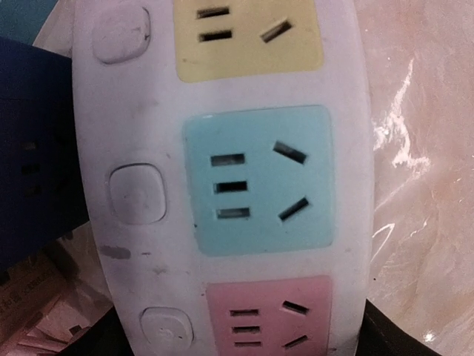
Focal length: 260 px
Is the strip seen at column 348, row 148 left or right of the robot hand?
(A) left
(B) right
(B) right
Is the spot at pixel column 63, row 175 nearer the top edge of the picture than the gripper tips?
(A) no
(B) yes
(B) yes
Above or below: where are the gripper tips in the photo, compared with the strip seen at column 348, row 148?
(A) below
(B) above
(A) below
